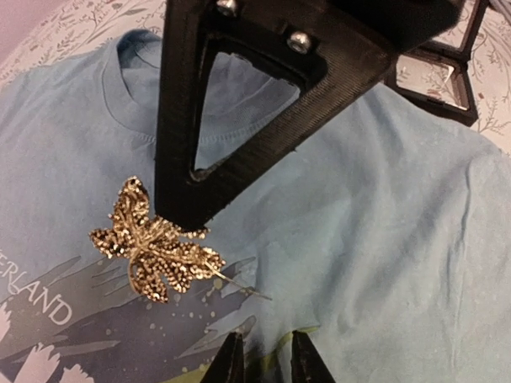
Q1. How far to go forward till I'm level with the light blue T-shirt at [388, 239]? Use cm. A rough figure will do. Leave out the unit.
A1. 5

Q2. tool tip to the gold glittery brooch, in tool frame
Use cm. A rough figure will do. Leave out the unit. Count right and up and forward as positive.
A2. [-4, 4, 1]

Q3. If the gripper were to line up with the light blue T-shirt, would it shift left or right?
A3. right

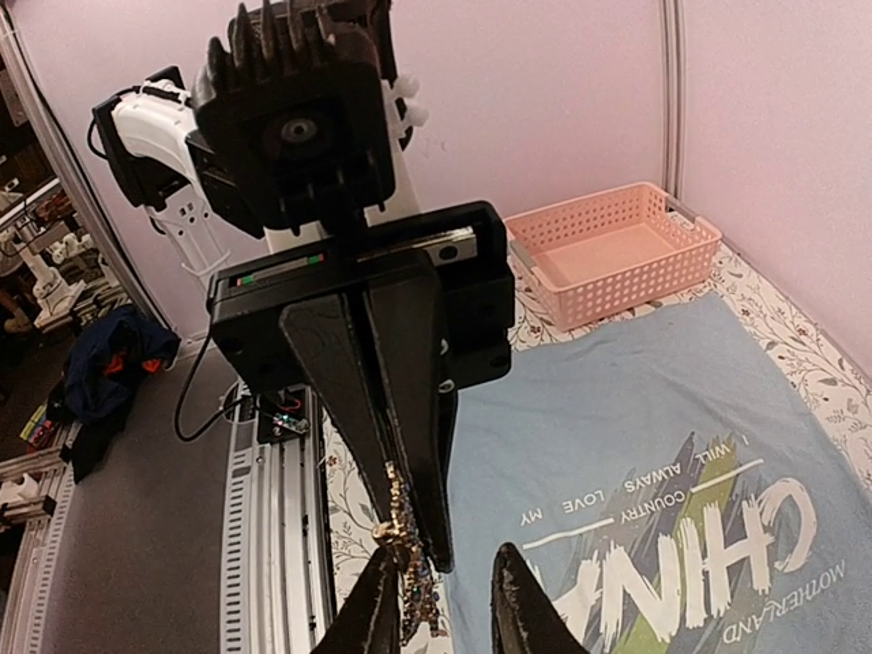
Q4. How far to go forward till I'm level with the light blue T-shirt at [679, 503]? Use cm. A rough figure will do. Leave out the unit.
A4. 23

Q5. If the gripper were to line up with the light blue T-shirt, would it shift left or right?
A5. right

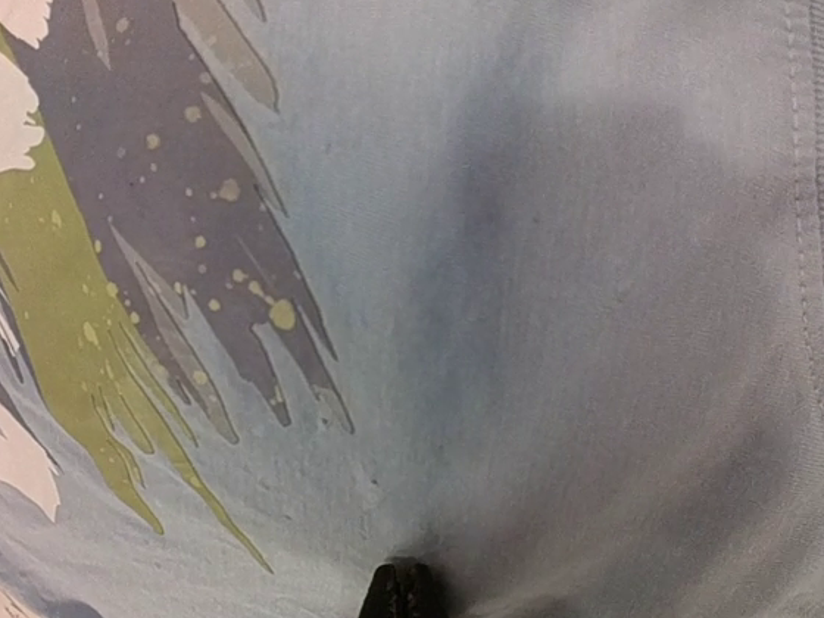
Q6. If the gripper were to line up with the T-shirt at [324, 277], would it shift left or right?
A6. left

